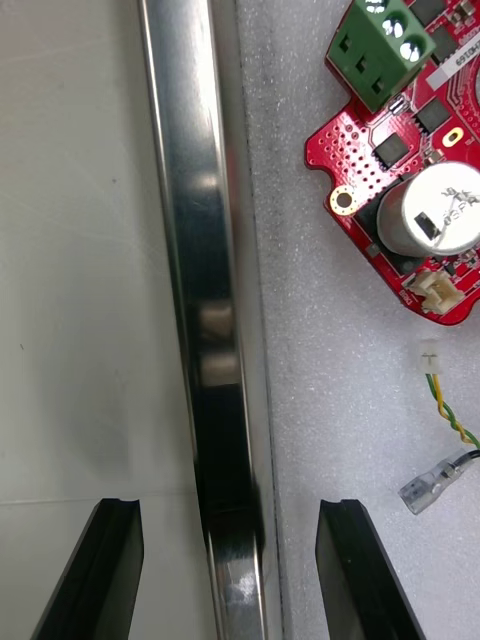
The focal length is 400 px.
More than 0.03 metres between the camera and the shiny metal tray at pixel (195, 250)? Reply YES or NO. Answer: YES.
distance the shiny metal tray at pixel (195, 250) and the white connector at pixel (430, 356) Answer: The 3D distance between the shiny metal tray at pixel (195, 250) and the white connector at pixel (430, 356) comes to 0.069 metres.
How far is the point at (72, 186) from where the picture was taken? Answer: The point at (72, 186) appears at a camera distance of 0.094 metres.
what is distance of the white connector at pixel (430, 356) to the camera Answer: The estimated depth of the white connector at pixel (430, 356) from the camera is 0.101 metres.
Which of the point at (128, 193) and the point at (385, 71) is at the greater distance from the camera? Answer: Measured from the camera, the farther of the point at (128, 193) and the point at (385, 71) is the point at (128, 193).
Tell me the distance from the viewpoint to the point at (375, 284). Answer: From the lens, the point at (375, 284) is about 0.096 metres away.
